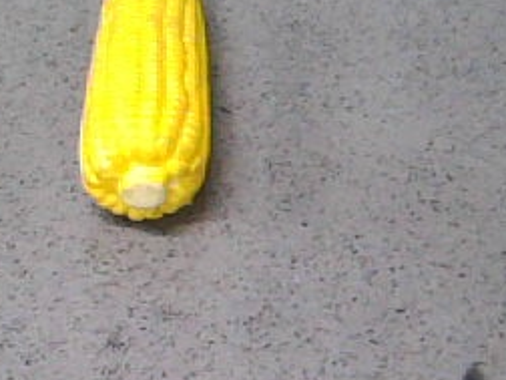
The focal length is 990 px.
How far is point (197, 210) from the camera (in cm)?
39.8
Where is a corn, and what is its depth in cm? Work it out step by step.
Position in the image: (147, 113)
Opposite edges: (89, 76), (207, 76)
Apparent size = 207 - 89 = 118 px
True size ≈ 4.8 cm
Depth = focal length · true size / apparent size = 990 · 4.8 / 118 = 40.3 cm
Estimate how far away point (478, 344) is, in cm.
35.2
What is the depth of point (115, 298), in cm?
36.8
